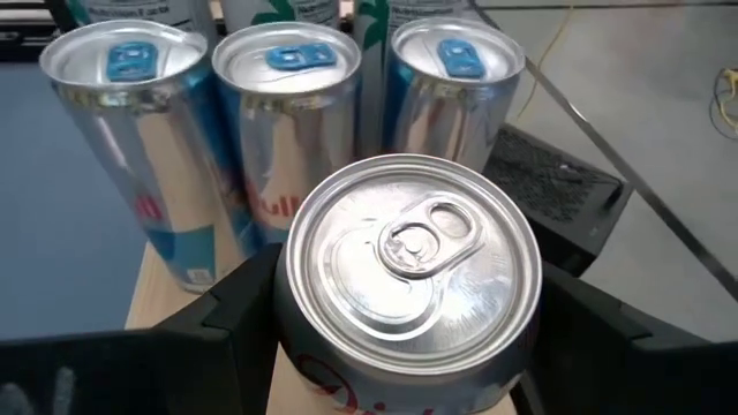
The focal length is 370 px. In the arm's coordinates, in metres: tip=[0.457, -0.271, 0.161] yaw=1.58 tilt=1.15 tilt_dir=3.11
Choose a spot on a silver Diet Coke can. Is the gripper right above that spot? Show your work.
Silver Diet Coke can: at (409, 259)
Where the gripper would land: (406, 272)
Error right in the picture ≈ -0.004 m
Error up in the picture ≈ -0.014 m, after correcting for the viewing angle (in raw pixels, the point is above the landing spot)
Picture right, in the arm's axes = (cos(yaw), sin(yaw)) = (cos(1.58), sin(1.58)) = (-0.009, 1.000)
Picture up, in the arm's axes = (-sin(yaw), cos(yaw)) = (-1.000, -0.009)
Move = error right × picture right + error up × picture up = -0.004 × (-0.009, 1.000) + (-0.014) × (-1.000, -0.009) = (0.014, -0.004) m
New position = tip + move = (0.457, -0.271) + (0.014, -0.004) = (0.471, -0.275) m
Distance to move = √(0.014² + (-0.004)²) = 0.015 m
Lined up (within 0.02 m)? 0.015 < 0.02, so yes
